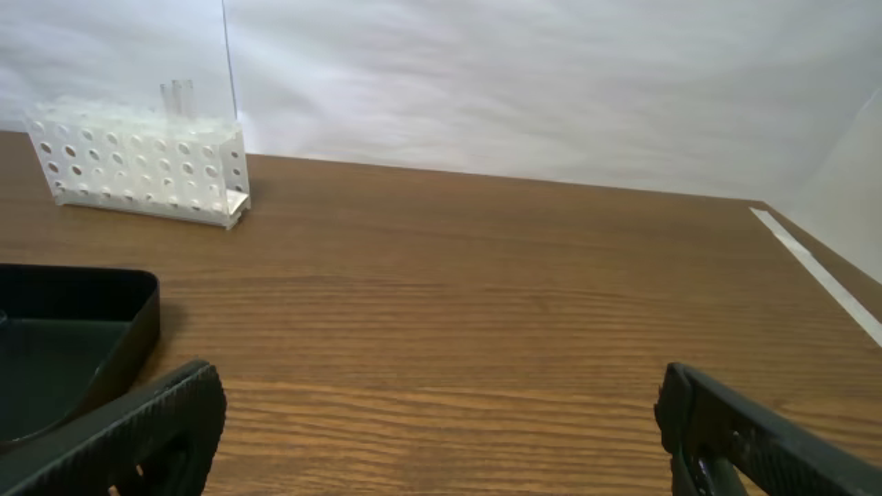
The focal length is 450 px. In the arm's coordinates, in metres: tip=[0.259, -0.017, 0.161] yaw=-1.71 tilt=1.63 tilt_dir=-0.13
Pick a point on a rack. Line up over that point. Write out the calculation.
Rack: at (141, 168)
Going straight down, the gripper lands: below the image
Error right in the image ≈ -0.289 m
Error up in the image ≈ 0.307 m
Image right, in the arm's axes = (cos(yaw), sin(yaw)) = (cos(-1.71), sin(-1.71)) = (-0.139, -0.990)
Image up, in the arm's axes = (-sin(yaw), cos(yaw)) = (0.990, -0.139)
Move = error right * image right + error up * image up = -0.289 * (-0.139, -0.990) + 0.307 * (0.990, -0.139) = (0.344, 0.243) m
Goal = tip + move = (0.259, -0.017) + (0.344, 0.243) = (0.603, 0.226) m
Length of the move = sqrt(0.344^2 + 0.243^2) = 0.421 m
Lined up before the move (within 0.02 m)? 0.421 >= 0.02, so no
